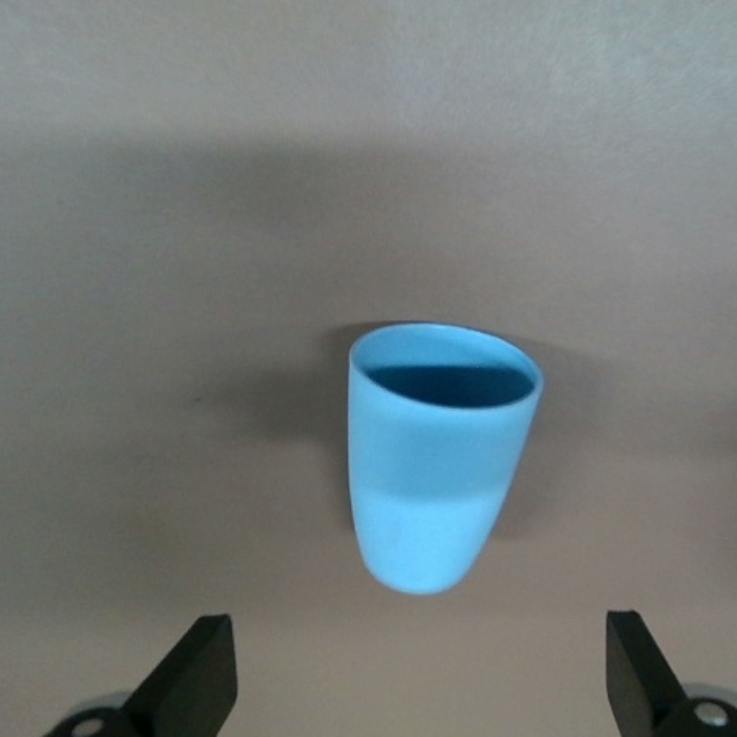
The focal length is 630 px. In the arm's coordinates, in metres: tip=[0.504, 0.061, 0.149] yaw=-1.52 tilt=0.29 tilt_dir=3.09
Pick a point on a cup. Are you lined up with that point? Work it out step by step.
Cup: pixel (410, 494)
Going straight down, the gripper lands at: (438, 465)
Offset right in the picture ≈ -0.011 m
Offset up in the picture ≈ -0.014 m
Picture right, in the arm's axes = (cos(yaw), sin(yaw)) = (cos(-1.52), sin(-1.52)) = (0.051, -0.999)
Picture up, in the arm's axes = (-sin(yaw), cos(yaw)) = (0.999, 0.051)
Move = offset right × picture right + offset up × picture up = -0.011 × (0.051, -0.999) + (-0.014) × (0.999, 0.051) = (-0.015, 0.010) m
New position = tip + move = (0.504, 0.061) + (-0.015, 0.010) = (0.489, 0.071) m
Length of the move = √((-0.015)² + 0.010²) = 0.018 m
Lined up (within 0.02 m)? 0.018 < 0.02, so yes
